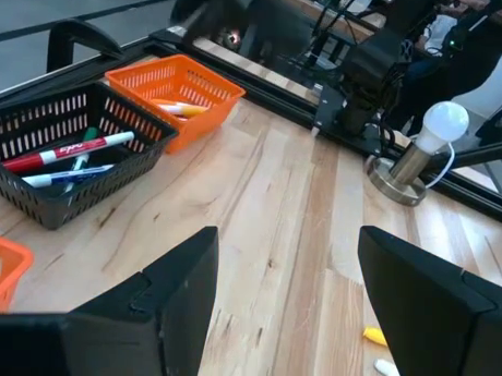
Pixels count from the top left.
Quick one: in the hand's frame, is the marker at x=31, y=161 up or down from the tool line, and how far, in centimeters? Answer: down by 3
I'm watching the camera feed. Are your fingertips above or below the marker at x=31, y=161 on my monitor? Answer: Below
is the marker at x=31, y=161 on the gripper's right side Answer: No
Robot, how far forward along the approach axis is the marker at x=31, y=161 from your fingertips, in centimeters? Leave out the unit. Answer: 20
